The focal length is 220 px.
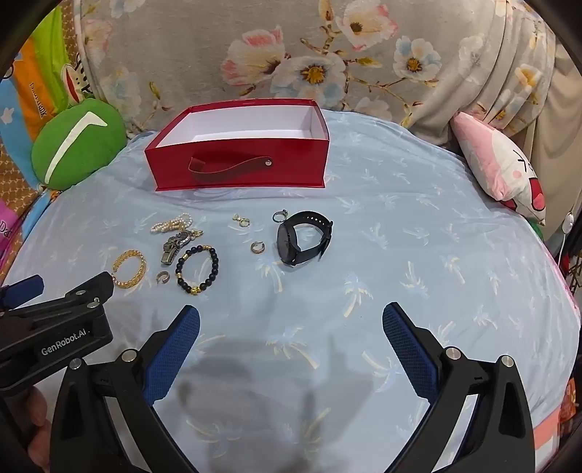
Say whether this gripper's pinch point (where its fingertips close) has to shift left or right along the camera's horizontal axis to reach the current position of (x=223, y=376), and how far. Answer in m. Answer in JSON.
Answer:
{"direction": "left", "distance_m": 0.065}

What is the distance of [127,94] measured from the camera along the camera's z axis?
0.449 meters

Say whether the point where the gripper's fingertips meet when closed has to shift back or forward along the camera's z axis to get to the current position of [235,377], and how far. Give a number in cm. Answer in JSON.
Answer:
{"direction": "forward", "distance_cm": 4.9}

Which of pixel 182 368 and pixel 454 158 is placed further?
pixel 454 158

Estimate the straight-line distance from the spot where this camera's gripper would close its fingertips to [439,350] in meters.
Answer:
0.084

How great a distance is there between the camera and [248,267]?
268 millimetres

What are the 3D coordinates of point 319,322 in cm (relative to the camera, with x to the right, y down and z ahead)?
(2.8, 8.0, 22.2)

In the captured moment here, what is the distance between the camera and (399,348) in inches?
3.43

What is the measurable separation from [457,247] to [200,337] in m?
0.396

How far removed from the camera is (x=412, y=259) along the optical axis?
0.287 metres

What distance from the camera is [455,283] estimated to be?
0.843 feet

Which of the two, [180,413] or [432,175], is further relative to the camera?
[432,175]

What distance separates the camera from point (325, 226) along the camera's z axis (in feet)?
0.987

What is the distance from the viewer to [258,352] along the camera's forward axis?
0.197 m

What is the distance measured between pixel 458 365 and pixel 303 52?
2.235 ft

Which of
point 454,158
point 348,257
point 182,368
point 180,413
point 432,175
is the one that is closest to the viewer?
point 180,413

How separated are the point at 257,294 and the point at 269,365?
3.16 inches

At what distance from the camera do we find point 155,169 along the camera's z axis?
0.345 metres

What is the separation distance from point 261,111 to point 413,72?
47.7 centimetres

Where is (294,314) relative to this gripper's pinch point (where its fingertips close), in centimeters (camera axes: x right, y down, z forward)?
(0.1, 3.6, 9.8)

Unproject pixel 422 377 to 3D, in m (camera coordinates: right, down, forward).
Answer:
(0.049, 0.050, 0.063)

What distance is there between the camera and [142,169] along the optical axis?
44.1 centimetres

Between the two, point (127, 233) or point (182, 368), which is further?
point (127, 233)

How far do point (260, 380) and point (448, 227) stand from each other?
38.8cm

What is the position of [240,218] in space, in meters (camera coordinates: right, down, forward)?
(-0.077, -0.039, 0.328)

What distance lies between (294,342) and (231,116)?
0.536 metres

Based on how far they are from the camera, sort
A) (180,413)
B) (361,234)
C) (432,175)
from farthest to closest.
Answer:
(432,175) > (361,234) > (180,413)
